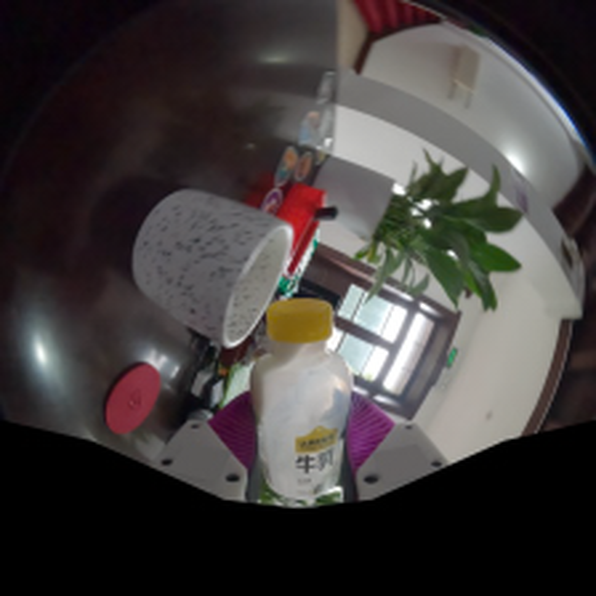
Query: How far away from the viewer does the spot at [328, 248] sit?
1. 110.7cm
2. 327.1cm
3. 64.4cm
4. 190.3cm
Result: 2. 327.1cm
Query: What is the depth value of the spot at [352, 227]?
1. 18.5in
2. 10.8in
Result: 1. 18.5in
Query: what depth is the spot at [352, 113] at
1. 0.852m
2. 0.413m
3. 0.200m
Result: 1. 0.852m
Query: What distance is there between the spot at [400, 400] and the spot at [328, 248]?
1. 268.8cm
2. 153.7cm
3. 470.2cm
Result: 1. 268.8cm
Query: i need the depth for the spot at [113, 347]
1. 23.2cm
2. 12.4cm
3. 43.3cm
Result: 2. 12.4cm
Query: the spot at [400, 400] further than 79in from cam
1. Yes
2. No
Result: 1. Yes
